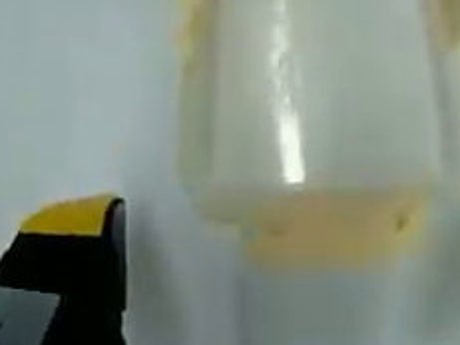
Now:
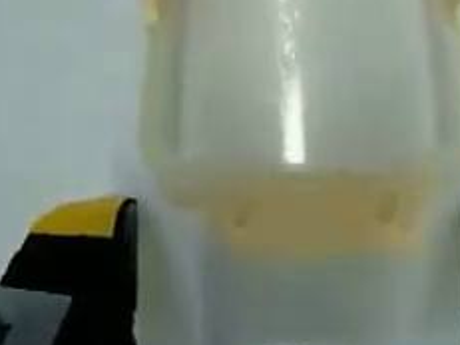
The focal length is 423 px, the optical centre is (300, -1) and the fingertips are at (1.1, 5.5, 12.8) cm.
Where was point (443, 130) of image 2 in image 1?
[447, 151]
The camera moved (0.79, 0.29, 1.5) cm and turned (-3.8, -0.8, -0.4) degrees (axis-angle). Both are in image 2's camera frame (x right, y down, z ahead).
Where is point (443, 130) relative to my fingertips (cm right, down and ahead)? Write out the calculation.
In image 1: (447, 151)
Lens distortion: too large to triangulate
Depth by eye: about 13.4 cm
Right of the camera: about 4.9 cm
Down from the camera: about 4.5 cm
From the fingertips = (right, down, depth) - fingertips = (4.9, 4.5, 13.4) - (1.1, 5.5, 12.8) = (3.8, -1.0, 0.6) cm
Would closing now pinch that exact spot? maybe
